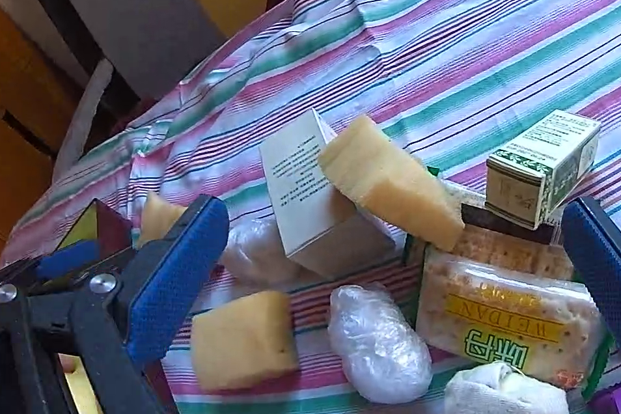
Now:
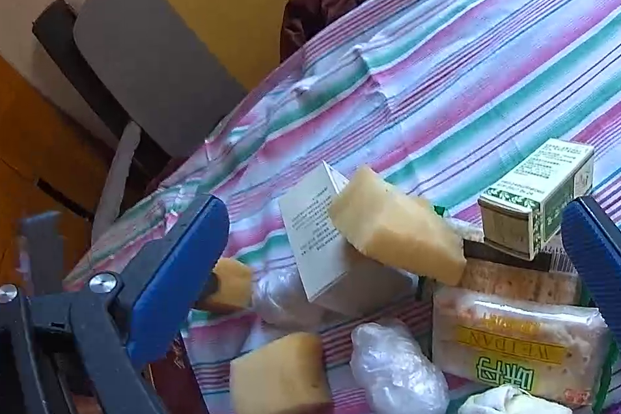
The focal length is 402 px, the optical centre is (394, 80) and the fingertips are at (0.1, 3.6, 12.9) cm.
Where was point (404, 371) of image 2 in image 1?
[388, 340]
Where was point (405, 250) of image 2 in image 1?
[405, 206]
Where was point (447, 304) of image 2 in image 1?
[439, 271]
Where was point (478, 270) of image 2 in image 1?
[472, 237]
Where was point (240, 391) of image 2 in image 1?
[202, 350]
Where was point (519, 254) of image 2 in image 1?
[522, 222]
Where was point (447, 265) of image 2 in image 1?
[445, 227]
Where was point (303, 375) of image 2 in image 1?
[272, 338]
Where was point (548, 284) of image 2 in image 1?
[546, 259]
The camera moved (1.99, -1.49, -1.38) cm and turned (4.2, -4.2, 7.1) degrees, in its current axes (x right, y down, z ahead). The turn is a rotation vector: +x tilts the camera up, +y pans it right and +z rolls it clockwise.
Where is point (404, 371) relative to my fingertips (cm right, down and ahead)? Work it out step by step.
In image 1: (388, 340)
Lens distortion: large, but it mostly cancels out here
With the camera's turn undone = (388, 340) rotated by (-4.2, 4.2, -7.1) degrees = (454, 382)
Disparity in x = 454 - 404 = 50 px
Pixels from centre = 454 - 394 = 60 px
Depth = (focal length * move right - pixels from centre * move ahead) / disparity = (402 * 1.99 - 60 * (-1.38)) / 50 = (799.98 - (-82.8)) / 50 = 882.78 / 50 = 17.7 cm
Right of the camera ~ 0.5 cm
Down from the camera ~ 15.9 cm
Offset = (right, down, depth) - fingertips = (0.5, 15.9, 17.7) - (0.1, 3.6, 12.9) = (0.4, 12.3, 4.8) cm
If I closed now, would that point be between the fingertips? no
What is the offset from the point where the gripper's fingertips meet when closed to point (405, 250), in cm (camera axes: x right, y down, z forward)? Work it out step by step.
In image 1: (405, 206)
Lens distortion: small
With the camera's turn undone = (405, 206) rotated by (-4.2, 4.2, -7.1) degrees = (453, 236)
Disparity in x = 453 - 405 = 48 px
Pixels from centre = 453 - 394 = 59 px
Depth = (focal length * move right - pixels from centre * move ahead) / disparity = (402 * 1.99 - 59 * (-1.38)) / 48 = (799.98 - (-81.42)) / 48 = 881.4 / 48 = 18.4 cm
Right of the camera ~ 0.5 cm
Down from the camera ~ 8.3 cm
Offset = (right, down, depth) - fingertips = (0.5, 8.3, 18.4) - (0.1, 3.6, 12.9) = (0.4, 4.7, 5.5) cm
If I closed now, would that point be between the fingertips? no
